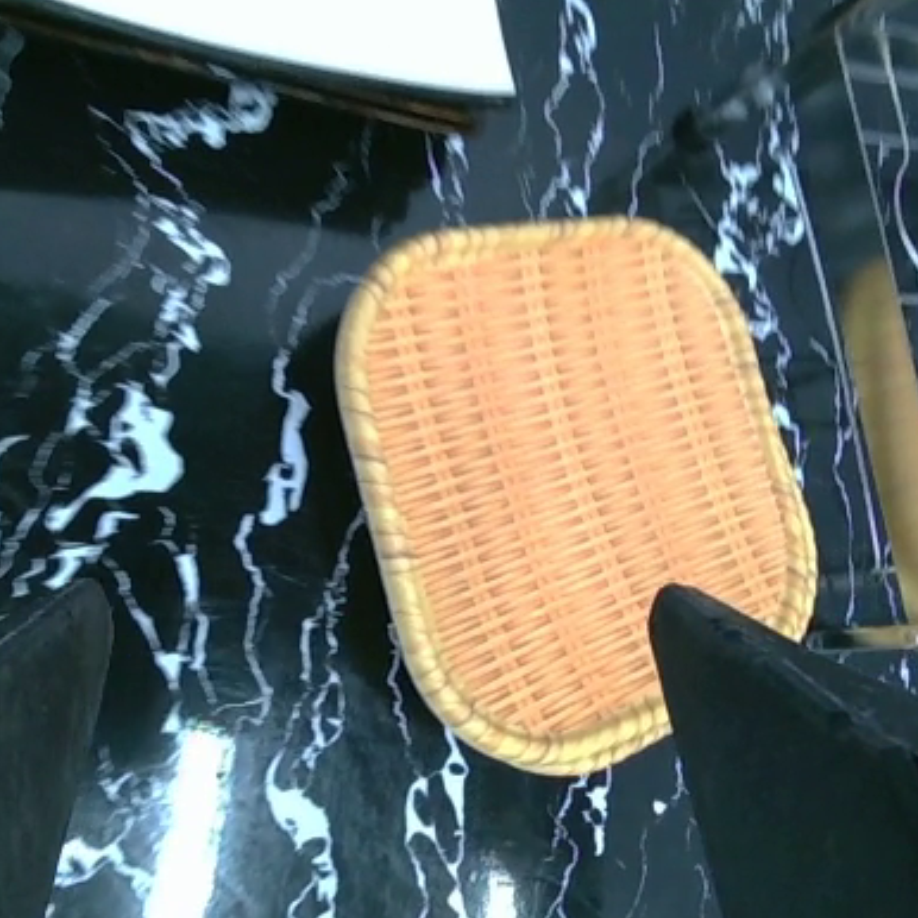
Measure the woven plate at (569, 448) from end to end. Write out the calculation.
True size ≈ 20.2 cm
Edge pixels: (503, 229), (650, 741)
Apparent size = √((650 − 503)² + (741 − 229)²) = 533 px
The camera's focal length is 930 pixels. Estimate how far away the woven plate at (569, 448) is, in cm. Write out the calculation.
Distance from the camera = focal length × true size ÷ apparent size = 930 × 20.2 ÷ 533 = 35.2 cm
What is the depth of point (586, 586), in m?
0.363
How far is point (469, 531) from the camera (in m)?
0.339
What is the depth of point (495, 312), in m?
0.358
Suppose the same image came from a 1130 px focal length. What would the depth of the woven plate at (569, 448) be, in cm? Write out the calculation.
Distance from the camera = focal length × true size ÷ apparent size = 1130 × 20.2 ÷ 533 = 42.8 cm
